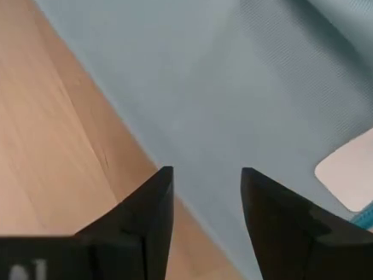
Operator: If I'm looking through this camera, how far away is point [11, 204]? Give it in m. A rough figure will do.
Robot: 0.16 m, roughly.
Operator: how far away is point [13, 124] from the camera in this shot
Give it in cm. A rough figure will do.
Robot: Around 16 cm.
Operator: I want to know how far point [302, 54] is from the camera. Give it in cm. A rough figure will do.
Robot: It's about 15 cm away.
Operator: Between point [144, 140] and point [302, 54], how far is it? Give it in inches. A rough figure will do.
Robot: It comes to 4 in.
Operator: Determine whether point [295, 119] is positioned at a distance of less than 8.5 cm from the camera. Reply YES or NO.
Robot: NO
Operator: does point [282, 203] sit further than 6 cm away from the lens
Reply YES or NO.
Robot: YES
